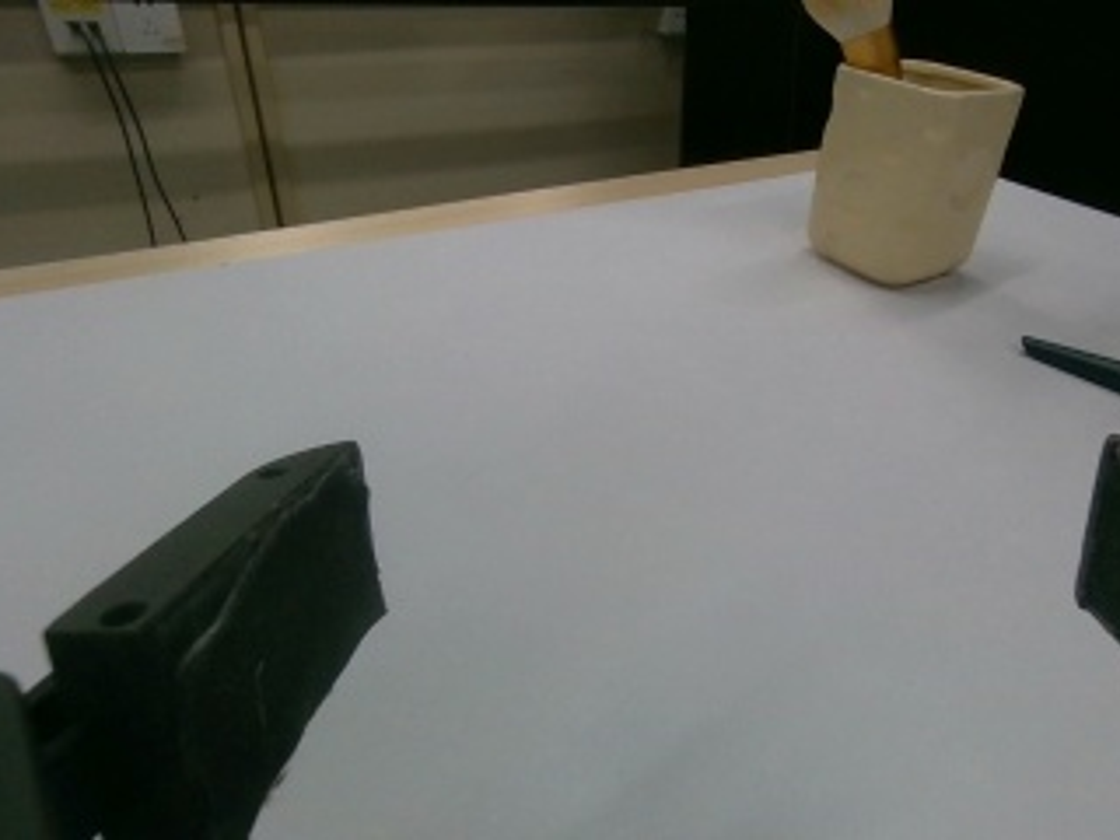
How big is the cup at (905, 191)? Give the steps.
True size ≈ 13.7 cm
Edge pixels: (886, 285), (933, 66)
Size in pixels = √((933 - 886)² + (285 - 66)²) = 224 px
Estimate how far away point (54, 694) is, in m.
0.06
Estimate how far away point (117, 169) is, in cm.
121.2
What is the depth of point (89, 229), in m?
1.23
